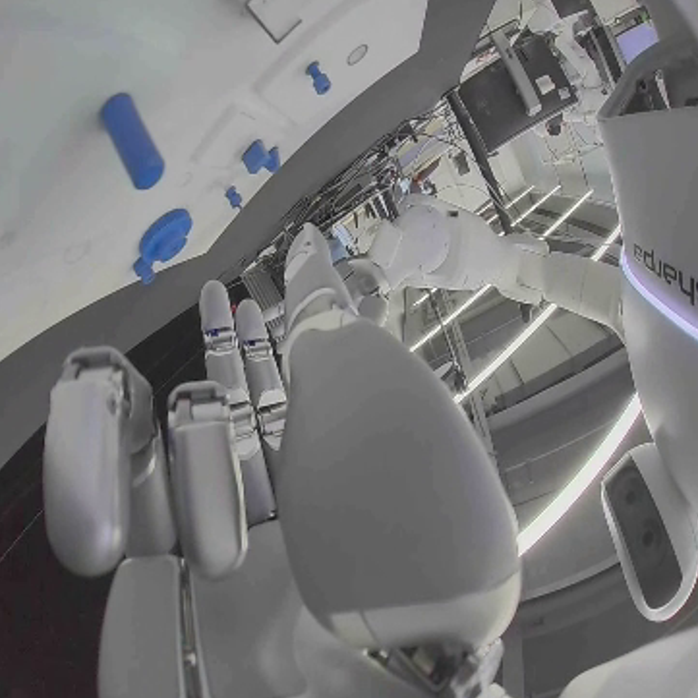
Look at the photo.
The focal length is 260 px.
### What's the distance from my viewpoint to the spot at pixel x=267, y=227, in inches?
24.4 in.

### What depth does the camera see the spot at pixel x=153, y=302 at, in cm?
39.4 cm.

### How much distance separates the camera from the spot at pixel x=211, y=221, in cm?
30.7 cm.

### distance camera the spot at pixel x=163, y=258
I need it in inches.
8.8 in.

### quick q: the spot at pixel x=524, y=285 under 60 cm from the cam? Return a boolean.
True

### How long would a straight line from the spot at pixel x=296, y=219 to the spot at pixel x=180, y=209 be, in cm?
55.4 cm.

